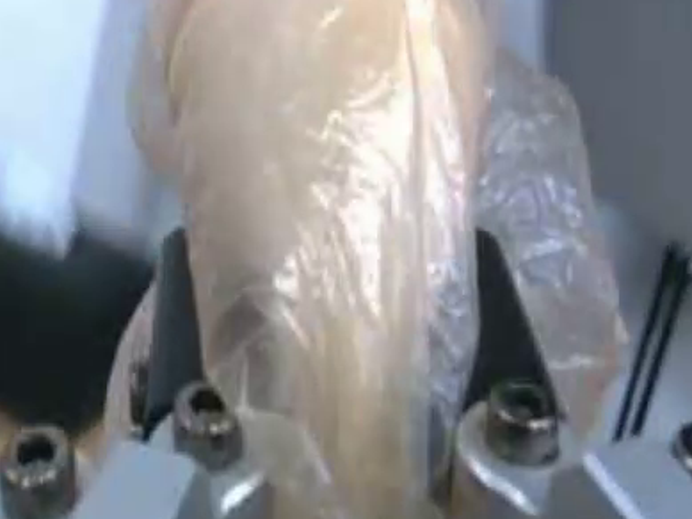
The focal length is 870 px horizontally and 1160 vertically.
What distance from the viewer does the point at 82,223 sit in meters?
0.69

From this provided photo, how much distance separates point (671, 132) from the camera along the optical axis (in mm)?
1617

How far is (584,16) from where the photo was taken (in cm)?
175.8

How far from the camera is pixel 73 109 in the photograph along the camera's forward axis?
2.288ft

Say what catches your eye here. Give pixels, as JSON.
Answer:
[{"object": "small knotted bag", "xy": [324, 112]}]

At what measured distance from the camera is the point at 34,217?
62.6 centimetres

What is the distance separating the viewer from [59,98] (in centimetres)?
69.8

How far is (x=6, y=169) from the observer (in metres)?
0.64
